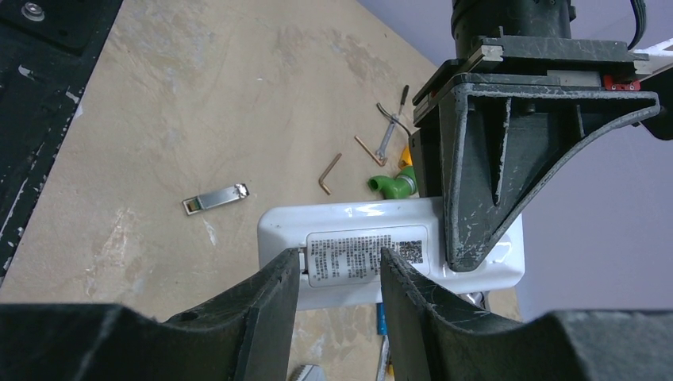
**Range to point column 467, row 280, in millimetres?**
Close to 163 mm.

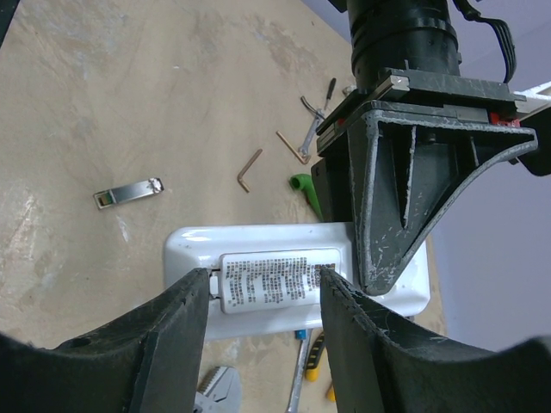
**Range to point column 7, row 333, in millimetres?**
Close to 235 mm.

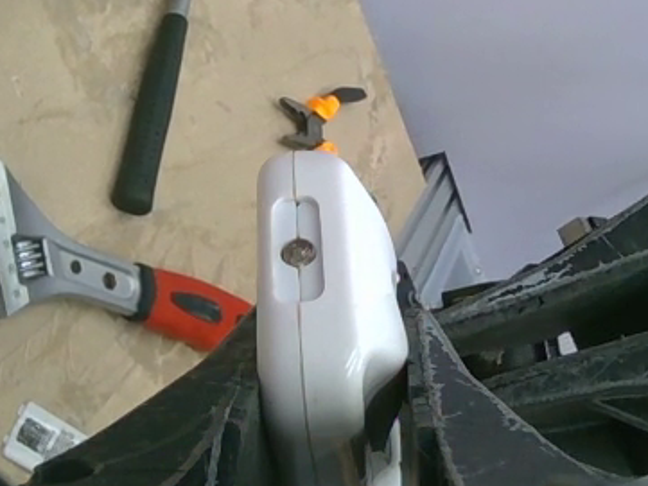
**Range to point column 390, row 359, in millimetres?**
Close to 108 mm.

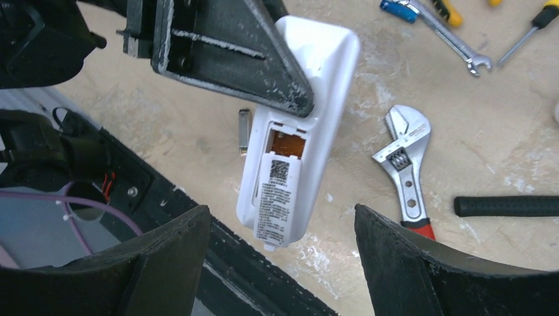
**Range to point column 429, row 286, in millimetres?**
Close to 71 mm.

